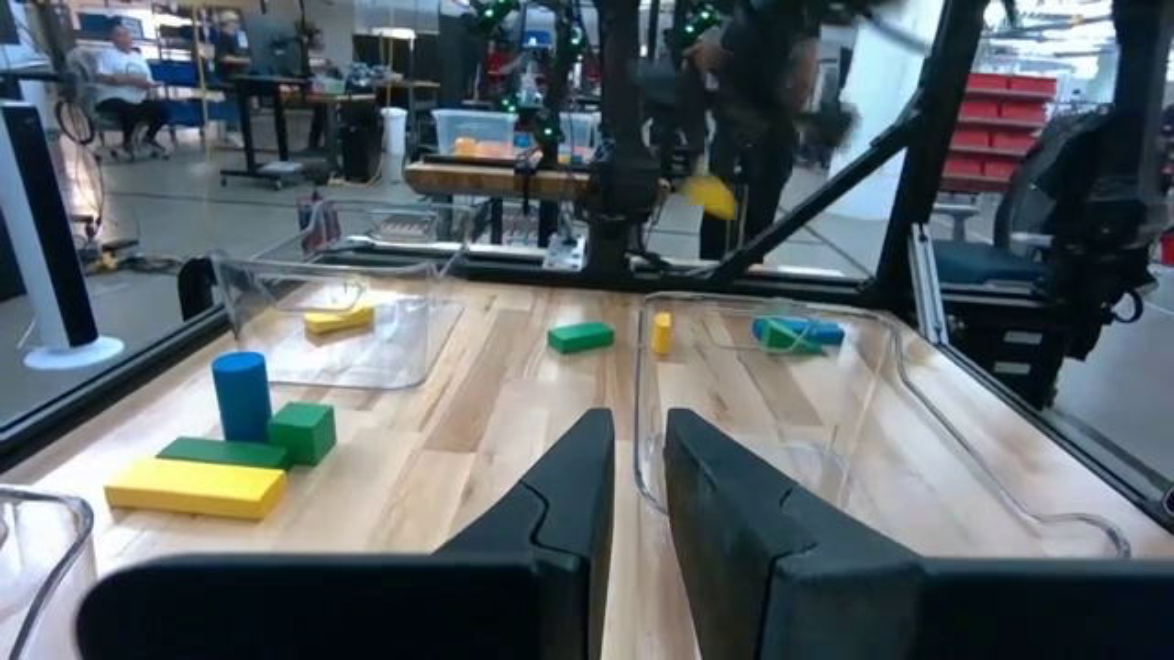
Move the yellow block at (186, 486), not the camera: which way, horizontally, gets it centred in the image?
=> Right.
On screen, is the blue block at (239, 367) positioned down or up compared with the yellow block at (186, 486)?
=> Up.
From what you can see, is the yellow block at (186, 486) too wide to fit between fingers opened to 0.058 metres? True or false?
=> False.
